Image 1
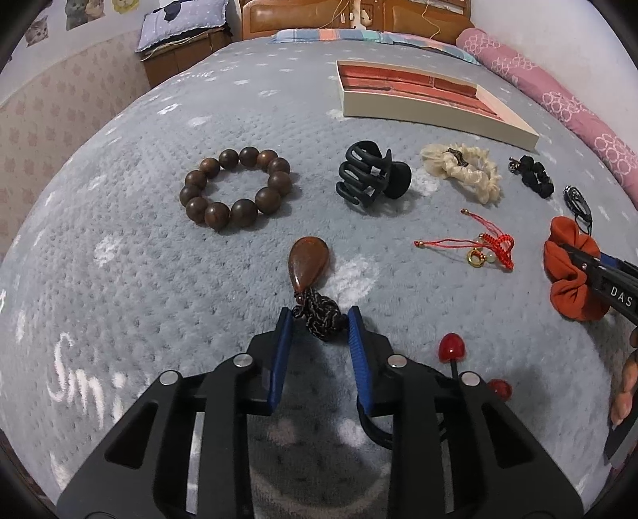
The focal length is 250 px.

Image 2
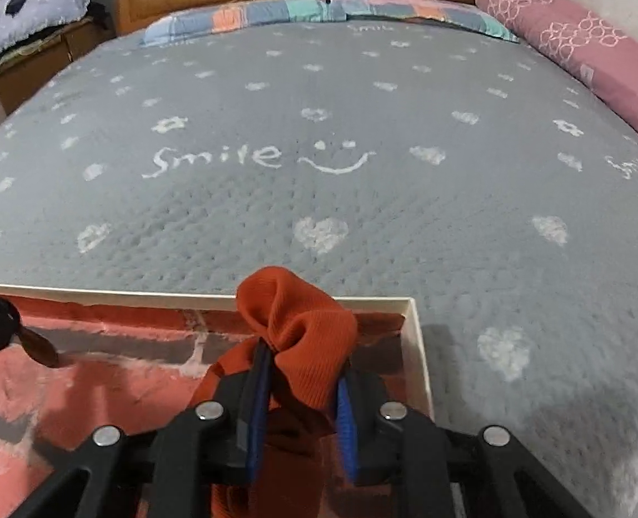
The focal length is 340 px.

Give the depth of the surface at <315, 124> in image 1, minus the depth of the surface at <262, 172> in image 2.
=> -0.05 metres
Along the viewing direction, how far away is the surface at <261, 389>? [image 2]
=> 0.09 metres
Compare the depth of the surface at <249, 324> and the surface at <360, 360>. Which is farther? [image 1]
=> the surface at <249, 324>
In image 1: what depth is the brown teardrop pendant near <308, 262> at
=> 0.14 metres
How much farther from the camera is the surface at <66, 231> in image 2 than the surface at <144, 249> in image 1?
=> 0.11 metres
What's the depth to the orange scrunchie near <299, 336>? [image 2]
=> 0.11 metres
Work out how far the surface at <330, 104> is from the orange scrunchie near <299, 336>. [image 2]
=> 0.38 metres
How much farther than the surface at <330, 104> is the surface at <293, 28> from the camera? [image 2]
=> 0.38 metres
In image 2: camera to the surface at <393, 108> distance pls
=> 0.40 metres
